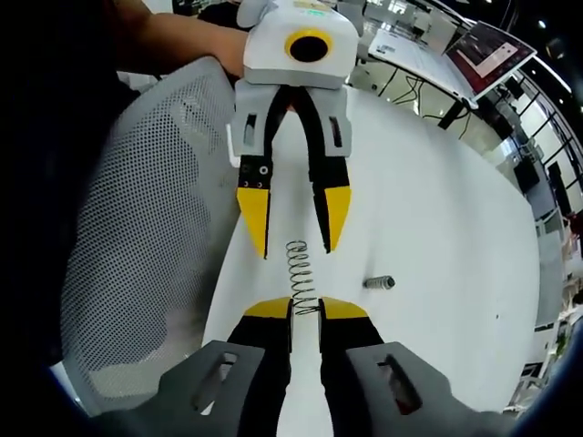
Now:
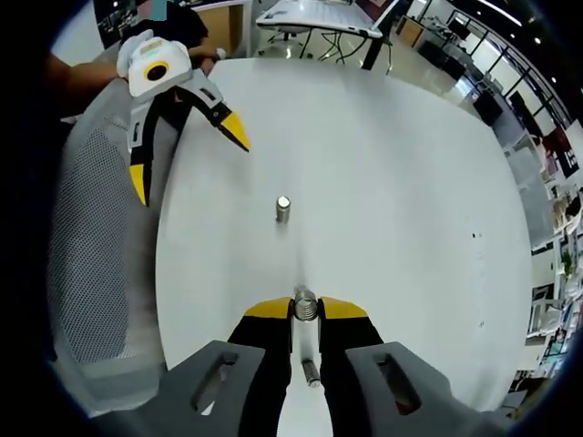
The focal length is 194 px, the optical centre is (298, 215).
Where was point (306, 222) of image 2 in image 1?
[387, 292]
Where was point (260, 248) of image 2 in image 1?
hidden
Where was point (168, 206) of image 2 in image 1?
[243, 236]
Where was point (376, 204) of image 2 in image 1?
[441, 283]
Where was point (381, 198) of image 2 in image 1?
[445, 278]
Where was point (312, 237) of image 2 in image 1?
[388, 307]
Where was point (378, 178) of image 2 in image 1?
[447, 258]
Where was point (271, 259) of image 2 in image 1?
hidden
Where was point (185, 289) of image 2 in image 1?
hidden
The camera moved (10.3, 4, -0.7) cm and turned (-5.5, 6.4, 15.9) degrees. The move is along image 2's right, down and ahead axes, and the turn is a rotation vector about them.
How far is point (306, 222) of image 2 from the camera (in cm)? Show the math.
Match in image 1: (387, 292)
Lens distortion: too large to triangulate
Estimated depth ≈ 25.4 cm
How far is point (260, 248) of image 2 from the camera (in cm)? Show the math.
Match in image 1: hidden, so can't triangulate
Estimated depth ≈ 23.6 cm
